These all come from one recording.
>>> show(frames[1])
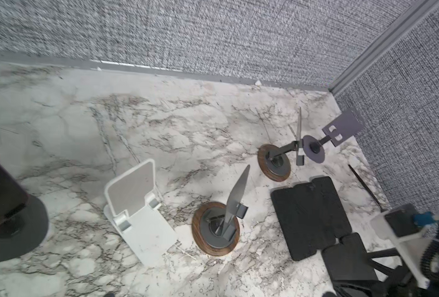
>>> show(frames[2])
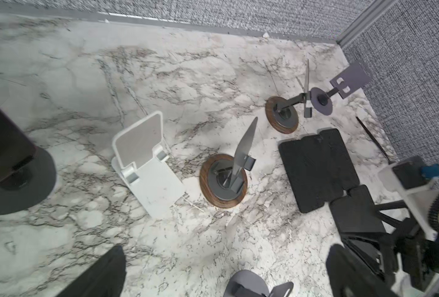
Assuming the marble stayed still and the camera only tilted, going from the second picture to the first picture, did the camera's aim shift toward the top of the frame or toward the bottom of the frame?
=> toward the top of the frame
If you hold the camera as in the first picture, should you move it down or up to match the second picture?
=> down
